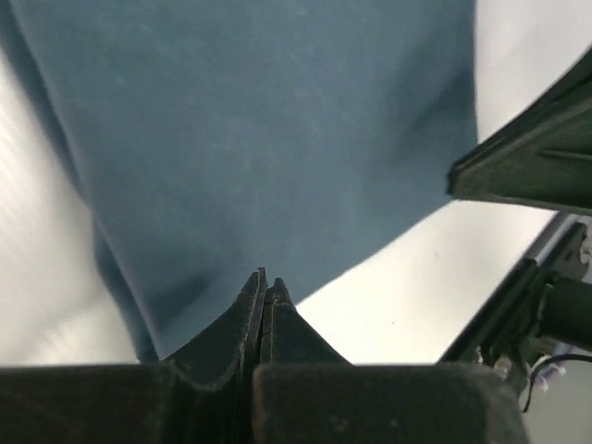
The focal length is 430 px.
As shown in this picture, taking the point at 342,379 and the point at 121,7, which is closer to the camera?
the point at 342,379

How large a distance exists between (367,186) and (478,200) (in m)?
0.069

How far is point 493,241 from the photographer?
35.8 cm

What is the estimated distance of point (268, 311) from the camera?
109 mm

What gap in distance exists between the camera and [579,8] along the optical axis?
37.4 cm

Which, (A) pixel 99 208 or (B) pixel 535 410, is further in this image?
(B) pixel 535 410

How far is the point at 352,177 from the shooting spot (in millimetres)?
235

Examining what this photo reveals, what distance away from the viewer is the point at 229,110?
185 millimetres

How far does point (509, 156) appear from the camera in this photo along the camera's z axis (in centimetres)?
17.8

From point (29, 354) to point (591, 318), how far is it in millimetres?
424

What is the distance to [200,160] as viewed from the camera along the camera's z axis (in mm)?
179

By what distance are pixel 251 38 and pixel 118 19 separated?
0.056 meters

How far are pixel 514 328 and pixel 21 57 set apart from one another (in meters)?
0.421

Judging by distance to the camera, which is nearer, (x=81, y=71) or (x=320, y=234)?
(x=81, y=71)

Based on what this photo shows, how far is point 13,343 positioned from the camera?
153 mm

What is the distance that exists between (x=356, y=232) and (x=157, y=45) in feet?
0.463

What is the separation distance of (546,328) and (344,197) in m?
0.298

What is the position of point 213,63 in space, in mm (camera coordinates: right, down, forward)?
(-35, -66, 179)

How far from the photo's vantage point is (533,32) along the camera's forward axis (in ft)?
1.096

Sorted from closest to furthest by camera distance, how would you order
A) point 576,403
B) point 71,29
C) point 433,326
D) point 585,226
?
point 71,29 < point 433,326 < point 585,226 < point 576,403

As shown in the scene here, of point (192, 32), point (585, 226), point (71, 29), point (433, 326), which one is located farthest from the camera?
point (585, 226)

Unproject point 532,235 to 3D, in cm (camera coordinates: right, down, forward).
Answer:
(21.9, 1.2, 40.0)

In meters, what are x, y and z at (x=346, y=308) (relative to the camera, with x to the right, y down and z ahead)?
(0.031, 0.053, 0.261)
